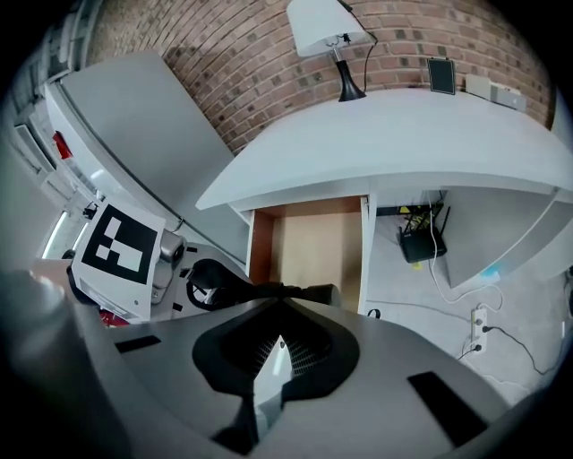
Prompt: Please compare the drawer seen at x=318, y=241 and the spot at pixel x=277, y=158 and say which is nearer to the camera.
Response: the spot at pixel x=277, y=158

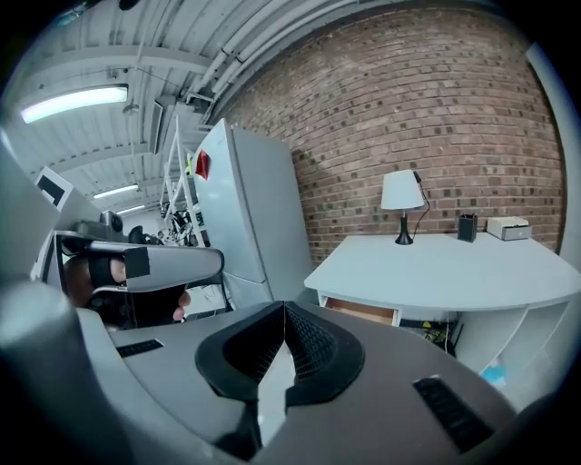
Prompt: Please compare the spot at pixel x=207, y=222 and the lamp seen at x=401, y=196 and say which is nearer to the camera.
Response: the lamp seen at x=401, y=196

